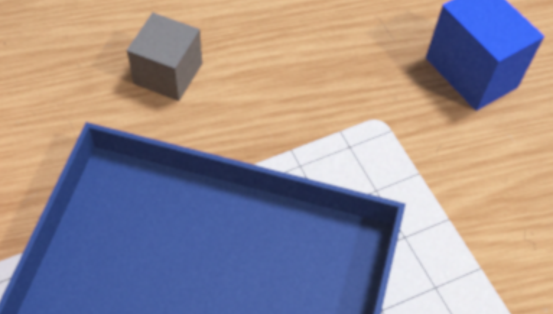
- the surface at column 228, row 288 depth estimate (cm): 34.8
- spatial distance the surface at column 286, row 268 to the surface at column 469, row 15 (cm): 15.8
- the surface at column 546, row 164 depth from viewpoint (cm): 39.7
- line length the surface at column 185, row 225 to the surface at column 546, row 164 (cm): 18.6
